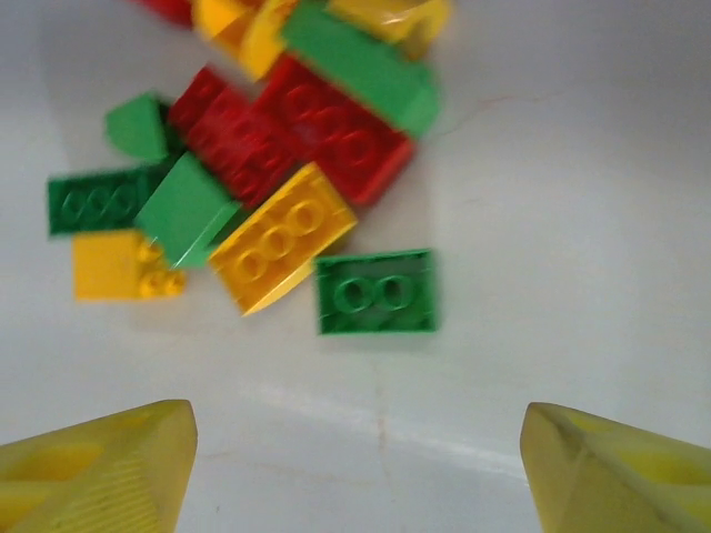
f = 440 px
- How much more forward travel do the fingers need to be level with the green brick near (381,293)? Round it.
- 0.08 m.
- The yellow brick near (264,258) — how far ahead of the fingertips along the approach axis? Round it.
- 0.10 m.
- Tell me the sideways distance I'd have to cover to line up with the green brick near (381,293). Round it.
- Right: 0.01 m.
